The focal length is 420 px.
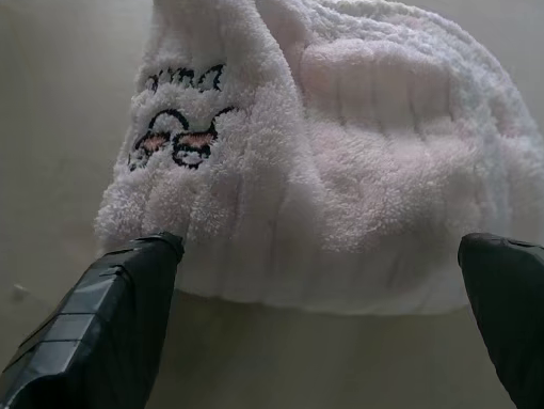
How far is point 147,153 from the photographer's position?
0.358 feet

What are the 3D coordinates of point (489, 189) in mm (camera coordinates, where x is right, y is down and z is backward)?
(56, -4, -107)

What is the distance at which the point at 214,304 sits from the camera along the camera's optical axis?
0.388 feet

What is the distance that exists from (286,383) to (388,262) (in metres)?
0.043

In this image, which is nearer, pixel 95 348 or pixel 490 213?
pixel 95 348

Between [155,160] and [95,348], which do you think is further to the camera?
[155,160]

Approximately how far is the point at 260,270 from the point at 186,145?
36 millimetres

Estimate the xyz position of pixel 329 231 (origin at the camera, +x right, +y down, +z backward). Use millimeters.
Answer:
(13, 6, -98)

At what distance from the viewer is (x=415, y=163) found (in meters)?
0.106

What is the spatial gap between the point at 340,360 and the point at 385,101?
0.240 ft

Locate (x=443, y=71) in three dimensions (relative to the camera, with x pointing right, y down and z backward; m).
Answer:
(0.049, -0.038, -0.119)

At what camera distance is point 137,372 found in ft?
0.236

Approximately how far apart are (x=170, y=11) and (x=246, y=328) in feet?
0.307

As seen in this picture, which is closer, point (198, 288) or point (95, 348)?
point (95, 348)

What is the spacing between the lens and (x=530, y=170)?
116mm

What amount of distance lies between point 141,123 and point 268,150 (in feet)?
0.131

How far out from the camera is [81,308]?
6.5 cm

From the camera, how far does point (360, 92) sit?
0.385 ft

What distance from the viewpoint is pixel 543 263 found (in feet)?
0.242

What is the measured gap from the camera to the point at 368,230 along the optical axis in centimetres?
9.8
